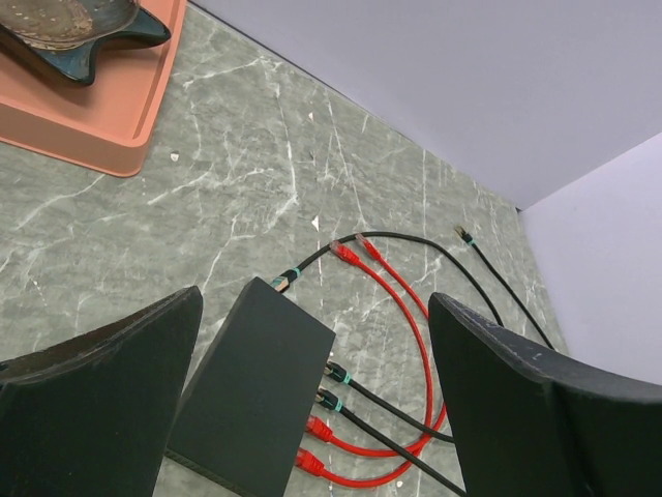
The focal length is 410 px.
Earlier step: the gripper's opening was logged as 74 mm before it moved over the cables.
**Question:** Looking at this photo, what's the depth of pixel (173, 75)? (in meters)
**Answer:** The depth is 0.462 m.

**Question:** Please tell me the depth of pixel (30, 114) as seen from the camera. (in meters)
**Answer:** Looks like 0.302 m.

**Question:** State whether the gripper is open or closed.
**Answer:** The gripper is open.

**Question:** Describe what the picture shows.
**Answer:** Between two dark gripper fingers, a flat black device lies on a grey marble-patterned surface with red and black network cables around it, and part of an orange tray holding a dish-like object is at the upper left.

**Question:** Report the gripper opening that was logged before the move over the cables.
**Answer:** The logged gripper opening was 74 mm.

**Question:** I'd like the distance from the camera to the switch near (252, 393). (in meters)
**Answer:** It's 0.318 m away.

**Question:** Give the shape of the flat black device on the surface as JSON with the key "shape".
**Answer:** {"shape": "rectangular"}

